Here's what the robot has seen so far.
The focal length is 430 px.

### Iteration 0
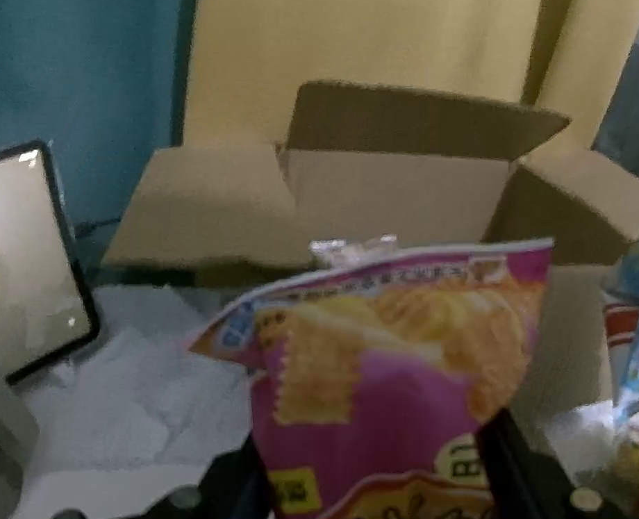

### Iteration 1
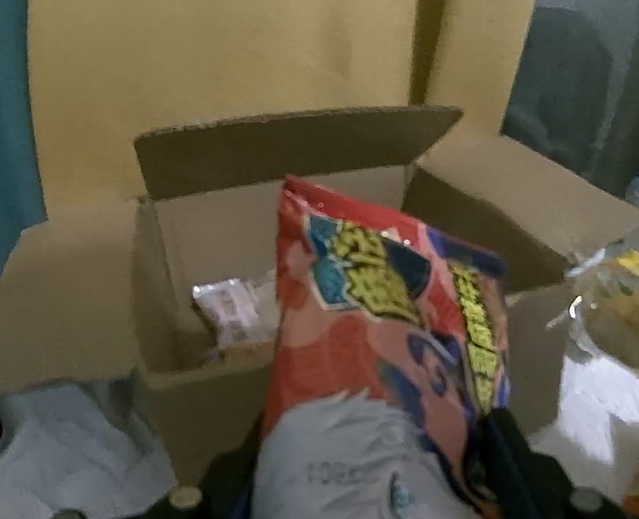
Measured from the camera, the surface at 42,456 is 25 cm away.
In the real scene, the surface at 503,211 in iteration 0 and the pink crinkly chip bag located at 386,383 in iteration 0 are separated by 44 cm, point to point.
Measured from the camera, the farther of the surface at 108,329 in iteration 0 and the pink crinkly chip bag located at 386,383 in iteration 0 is the surface at 108,329 in iteration 0.
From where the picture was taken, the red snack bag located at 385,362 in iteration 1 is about 10 cm away.
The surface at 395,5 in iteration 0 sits 33 cm from the camera.
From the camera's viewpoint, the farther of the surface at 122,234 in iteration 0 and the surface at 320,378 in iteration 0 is the surface at 122,234 in iteration 0.
